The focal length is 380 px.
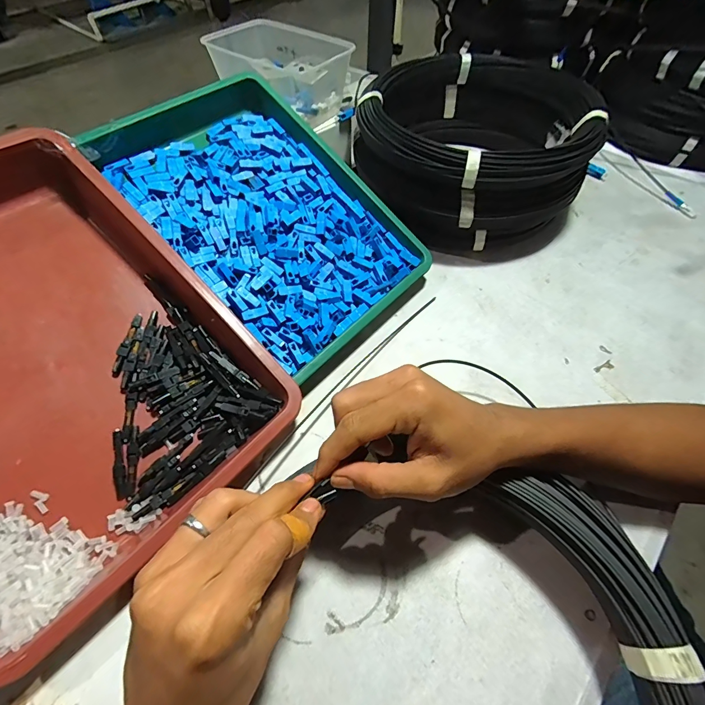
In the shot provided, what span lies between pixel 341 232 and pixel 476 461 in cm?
30.0

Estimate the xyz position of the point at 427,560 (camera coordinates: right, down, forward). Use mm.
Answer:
(58, 159, 291)

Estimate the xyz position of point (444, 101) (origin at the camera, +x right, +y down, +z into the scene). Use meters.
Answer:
(0.141, -0.383, 0.577)

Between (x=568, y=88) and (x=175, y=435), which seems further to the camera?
(x=568, y=88)

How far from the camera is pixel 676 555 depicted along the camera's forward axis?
0.919m

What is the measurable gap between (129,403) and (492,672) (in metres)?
0.340

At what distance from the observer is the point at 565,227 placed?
1.685ft

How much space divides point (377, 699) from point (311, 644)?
0.052 m

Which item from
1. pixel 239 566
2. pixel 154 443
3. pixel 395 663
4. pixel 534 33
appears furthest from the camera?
pixel 534 33

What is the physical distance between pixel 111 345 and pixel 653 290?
582mm

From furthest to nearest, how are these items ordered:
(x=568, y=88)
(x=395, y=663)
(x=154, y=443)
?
(x=568, y=88)
(x=154, y=443)
(x=395, y=663)

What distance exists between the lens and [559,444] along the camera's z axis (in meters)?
0.250

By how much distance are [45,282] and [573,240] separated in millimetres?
595

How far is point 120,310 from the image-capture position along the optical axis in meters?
0.354

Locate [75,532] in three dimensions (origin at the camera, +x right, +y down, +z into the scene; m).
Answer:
(-0.213, 0.139, 0.292)

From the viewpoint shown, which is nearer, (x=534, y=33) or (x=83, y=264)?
(x=83, y=264)

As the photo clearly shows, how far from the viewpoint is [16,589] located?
25.5cm

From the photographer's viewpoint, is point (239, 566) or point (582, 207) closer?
point (239, 566)

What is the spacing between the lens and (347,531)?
30.2cm

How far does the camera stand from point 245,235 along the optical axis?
0.396 metres

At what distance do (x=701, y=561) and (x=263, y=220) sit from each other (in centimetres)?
122.1

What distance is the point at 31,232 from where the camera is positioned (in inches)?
13.83

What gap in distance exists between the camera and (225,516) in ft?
0.642
